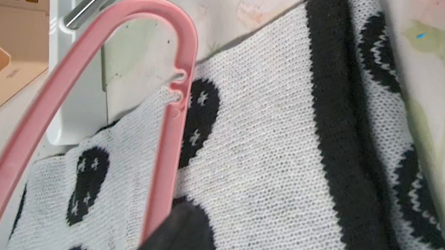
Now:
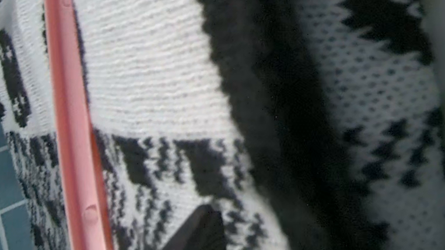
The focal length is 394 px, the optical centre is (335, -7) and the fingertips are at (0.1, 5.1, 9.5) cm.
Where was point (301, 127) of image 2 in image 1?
out of view
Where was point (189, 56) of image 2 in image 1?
out of view
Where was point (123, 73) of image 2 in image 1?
out of view
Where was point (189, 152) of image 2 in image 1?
out of view
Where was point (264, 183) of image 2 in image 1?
out of view
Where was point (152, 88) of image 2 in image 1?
out of view
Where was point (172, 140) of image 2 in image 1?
out of view
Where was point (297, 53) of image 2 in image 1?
[392, 249]
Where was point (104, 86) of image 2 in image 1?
out of view
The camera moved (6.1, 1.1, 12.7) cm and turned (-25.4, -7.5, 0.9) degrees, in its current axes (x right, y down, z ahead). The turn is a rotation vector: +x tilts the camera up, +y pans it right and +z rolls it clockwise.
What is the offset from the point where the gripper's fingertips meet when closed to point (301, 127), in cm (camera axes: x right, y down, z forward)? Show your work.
Same point in image 1: out of view, so can't triangulate
Depth by eye ≈ 8.2 cm
Right of the camera ≈ -0.7 cm
Down from the camera ≈ 2.6 cm
From the fingertips = (right, down, depth) - fingertips = (-0.7, 2.6, 8.2) - (0.1, 5.1, 9.5) = (-0.8, -2.5, -1.3) cm
Between the fingers? no
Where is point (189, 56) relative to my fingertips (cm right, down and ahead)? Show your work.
Same point in image 1: out of view, so can't triangulate
Depth by eye ≈ 9.8 cm
Right of the camera = (x - centre x) × depth / focal length = (189 - 335) × 9.8 / 394 = -3.6 cm
Down from the camera = (y - centre y) × depth / focal length = (56 - (-7)) × 9.8 / 394 = 1.6 cm
From the fingertips = (right, down, depth) - fingertips = (-3.6, 1.6, 9.8) - (0.1, 5.1, 9.5) = (-3.7, -3.5, 0.3) cm
Between the fingers? no
